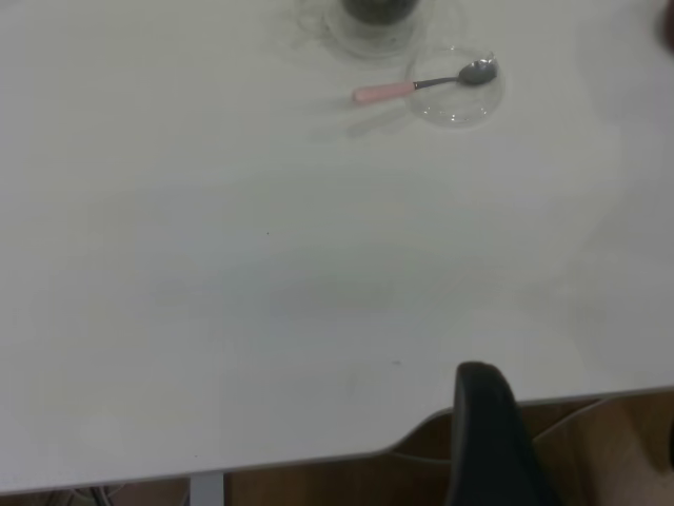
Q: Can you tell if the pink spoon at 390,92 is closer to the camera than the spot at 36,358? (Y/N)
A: N
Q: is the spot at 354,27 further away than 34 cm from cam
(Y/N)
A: Y
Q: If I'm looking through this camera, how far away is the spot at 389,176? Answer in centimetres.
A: 54.4 cm
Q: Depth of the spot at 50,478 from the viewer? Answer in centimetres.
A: 44.5 cm
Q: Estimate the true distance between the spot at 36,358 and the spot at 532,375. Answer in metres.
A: 0.364 m
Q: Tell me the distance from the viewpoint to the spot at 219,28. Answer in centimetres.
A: 61.2 cm
